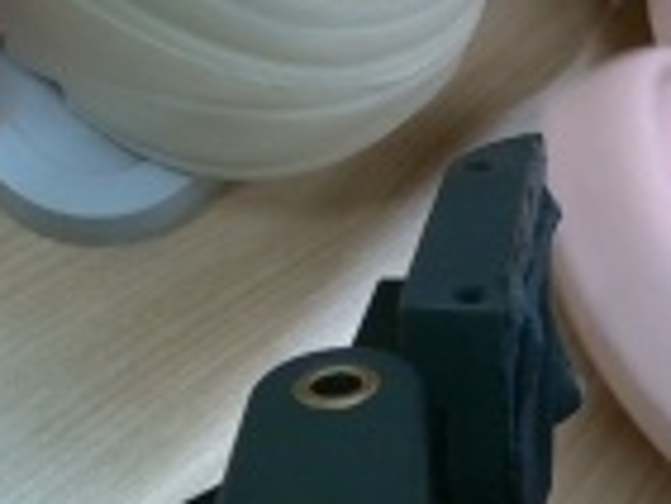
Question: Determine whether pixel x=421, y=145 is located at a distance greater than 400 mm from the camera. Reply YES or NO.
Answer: NO

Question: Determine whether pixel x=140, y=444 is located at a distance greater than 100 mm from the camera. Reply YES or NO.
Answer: YES

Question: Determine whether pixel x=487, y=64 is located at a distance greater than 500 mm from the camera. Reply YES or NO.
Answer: NO

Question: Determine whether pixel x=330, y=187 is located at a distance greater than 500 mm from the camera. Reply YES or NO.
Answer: NO

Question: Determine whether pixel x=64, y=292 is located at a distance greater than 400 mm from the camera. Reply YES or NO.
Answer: NO

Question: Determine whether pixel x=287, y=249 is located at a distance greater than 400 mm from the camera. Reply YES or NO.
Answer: NO

